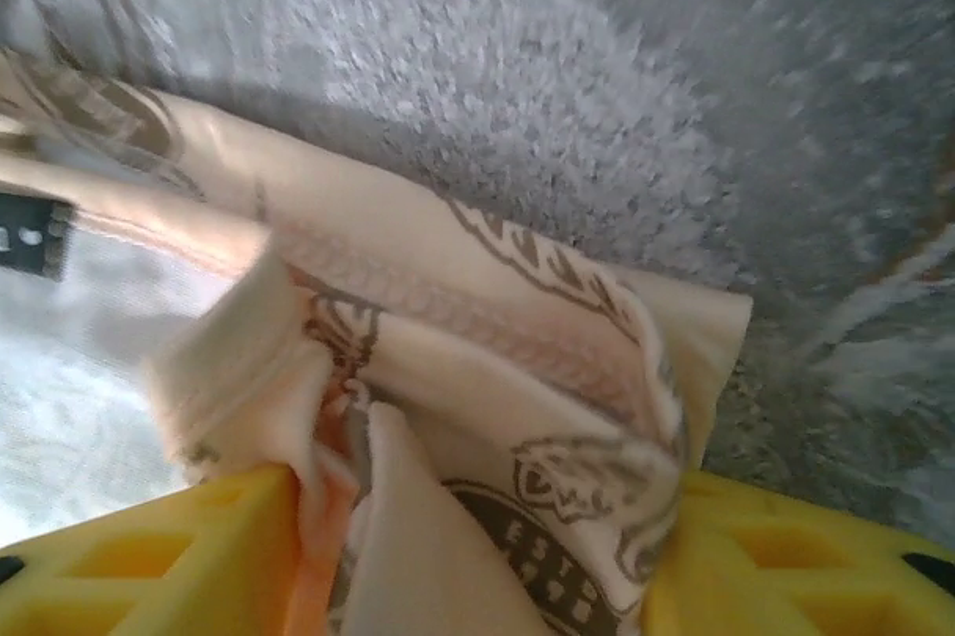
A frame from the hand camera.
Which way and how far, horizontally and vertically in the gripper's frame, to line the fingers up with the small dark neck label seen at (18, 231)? Shift 8.6 cm left and 2.6 cm up.
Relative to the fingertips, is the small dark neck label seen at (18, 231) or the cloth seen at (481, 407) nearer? The cloth, it's closer.
